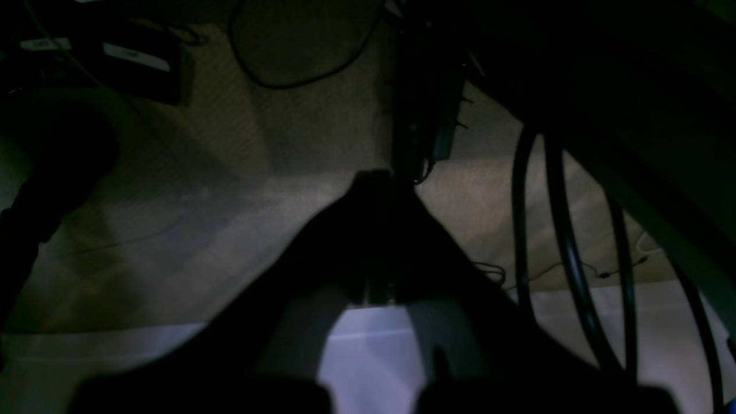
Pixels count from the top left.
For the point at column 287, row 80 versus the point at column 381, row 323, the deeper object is the point at column 381, row 323.
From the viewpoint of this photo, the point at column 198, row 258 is 92.8 cm away.
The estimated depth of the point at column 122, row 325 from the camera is 116.8 cm.
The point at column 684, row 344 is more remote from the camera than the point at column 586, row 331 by 106.7 cm.
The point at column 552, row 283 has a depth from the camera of 127.5 cm.
